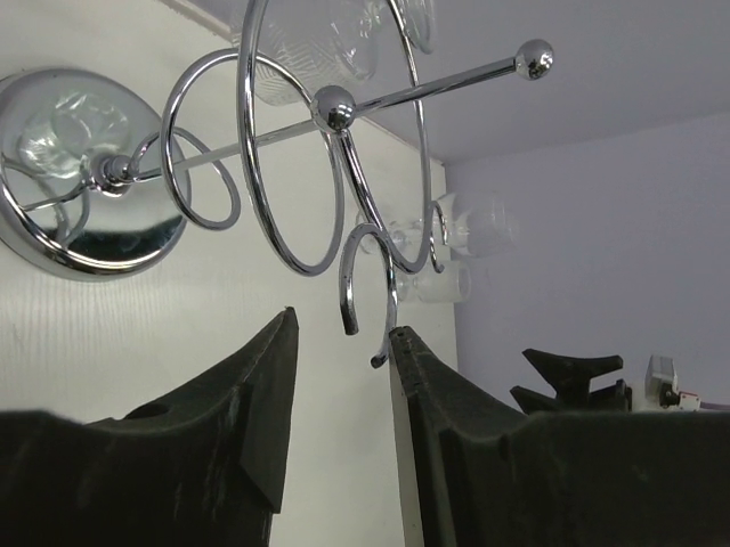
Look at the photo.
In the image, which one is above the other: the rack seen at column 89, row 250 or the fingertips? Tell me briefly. In the image, the rack seen at column 89, row 250 is above the fingertips.
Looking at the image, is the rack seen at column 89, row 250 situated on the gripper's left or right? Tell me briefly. That's left.
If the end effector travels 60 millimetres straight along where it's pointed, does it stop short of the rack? Yes
